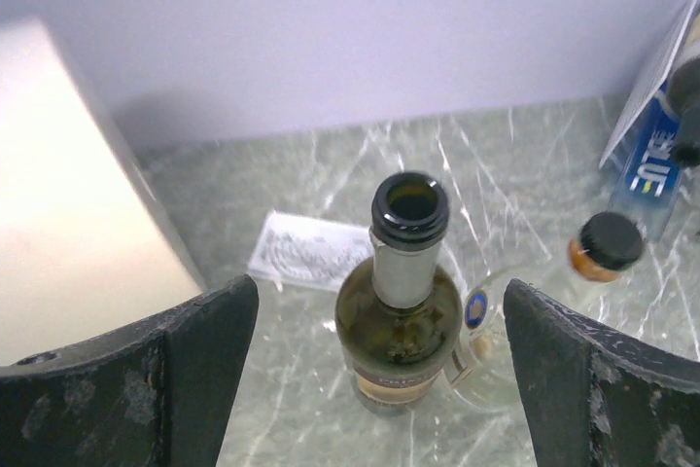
Along the tool axis, the blue round seal at x=475, y=304 sits beyond the tool tip by 7 centimetres.
The lateral shift required before the jaws line up with the blue round seal at x=475, y=304 is 6 centimetres to the right.
From the end effector fingertips to the wine bottle at x=399, y=299 it is 6 centimetres.
